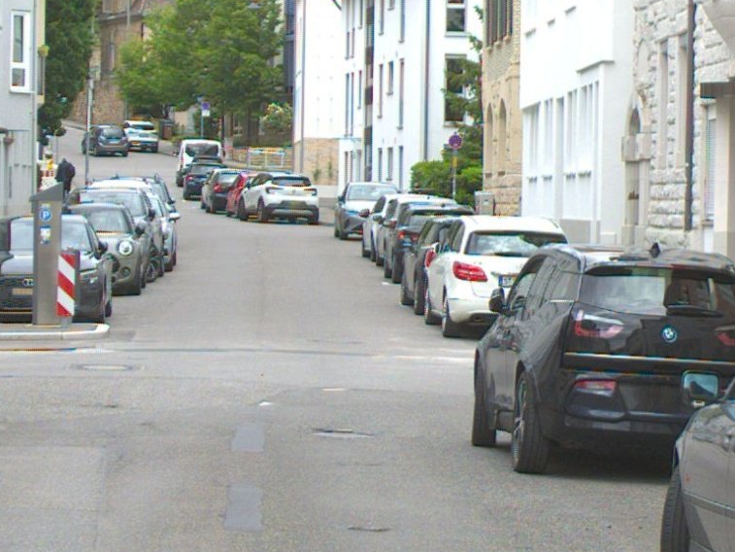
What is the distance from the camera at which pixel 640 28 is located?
56143mm

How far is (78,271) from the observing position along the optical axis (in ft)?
133

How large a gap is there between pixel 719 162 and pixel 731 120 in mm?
801

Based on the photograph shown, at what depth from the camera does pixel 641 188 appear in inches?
2193

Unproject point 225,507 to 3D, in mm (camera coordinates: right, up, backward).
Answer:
(-797, -1294, -18668)

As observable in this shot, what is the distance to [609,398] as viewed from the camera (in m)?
21.9

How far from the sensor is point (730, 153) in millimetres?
44609

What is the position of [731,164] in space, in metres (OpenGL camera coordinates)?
(4.87, 1.48, -44.58)

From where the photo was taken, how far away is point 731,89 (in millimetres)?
45051

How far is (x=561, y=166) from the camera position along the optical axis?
234 ft

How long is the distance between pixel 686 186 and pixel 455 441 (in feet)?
79.5

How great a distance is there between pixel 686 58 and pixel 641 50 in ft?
20.5

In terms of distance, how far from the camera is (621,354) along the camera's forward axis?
21.9m

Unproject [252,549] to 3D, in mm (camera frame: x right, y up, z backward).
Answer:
(-561, -1325, -16211)

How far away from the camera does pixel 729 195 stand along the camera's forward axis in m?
44.6
